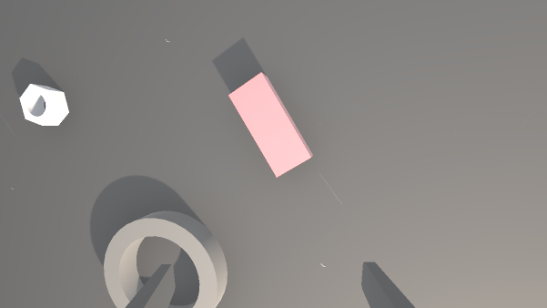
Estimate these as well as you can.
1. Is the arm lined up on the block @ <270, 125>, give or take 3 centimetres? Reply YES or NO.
NO
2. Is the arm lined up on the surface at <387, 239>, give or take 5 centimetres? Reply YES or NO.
NO
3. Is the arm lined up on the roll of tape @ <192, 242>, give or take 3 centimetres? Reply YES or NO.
NO
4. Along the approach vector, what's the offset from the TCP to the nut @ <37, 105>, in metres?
Something like 0.187 metres.
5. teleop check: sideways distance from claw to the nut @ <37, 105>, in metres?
0.211 metres left to line up with the nut @ <37, 105>.
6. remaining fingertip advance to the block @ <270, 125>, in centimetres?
Estimated 12.3 centimetres.
